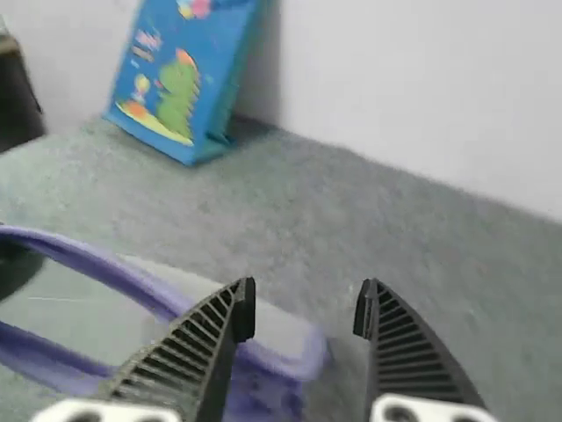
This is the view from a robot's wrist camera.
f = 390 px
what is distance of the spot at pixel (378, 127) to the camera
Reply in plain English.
From where the picture was taken, the spot at pixel (378, 127) is about 18.6 inches away.
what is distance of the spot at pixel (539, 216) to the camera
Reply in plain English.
From where the picture was taken, the spot at pixel (539, 216) is about 16.0 inches away.
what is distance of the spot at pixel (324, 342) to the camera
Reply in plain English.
From where the picture was taken, the spot at pixel (324, 342) is about 12.0 inches away.
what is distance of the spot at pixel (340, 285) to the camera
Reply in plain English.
From where the picture was taken, the spot at pixel (340, 285) is about 13.6 inches away.
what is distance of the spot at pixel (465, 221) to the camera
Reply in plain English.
From where the picture was taken, the spot at pixel (465, 221) is about 15.9 inches away.
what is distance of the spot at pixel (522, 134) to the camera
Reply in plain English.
From where the picture was taken, the spot at pixel (522, 134) is about 14.8 inches away.
